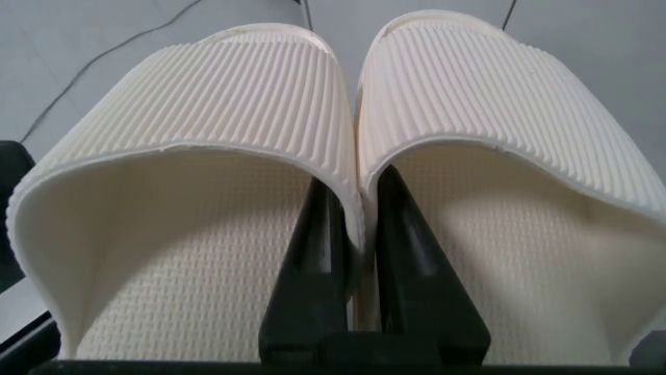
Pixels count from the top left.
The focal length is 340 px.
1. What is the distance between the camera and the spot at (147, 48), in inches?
38.5
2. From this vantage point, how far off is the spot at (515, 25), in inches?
16.3
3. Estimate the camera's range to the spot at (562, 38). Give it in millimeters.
378
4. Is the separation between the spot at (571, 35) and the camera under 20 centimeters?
No
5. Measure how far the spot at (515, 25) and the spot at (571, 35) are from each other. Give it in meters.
0.067
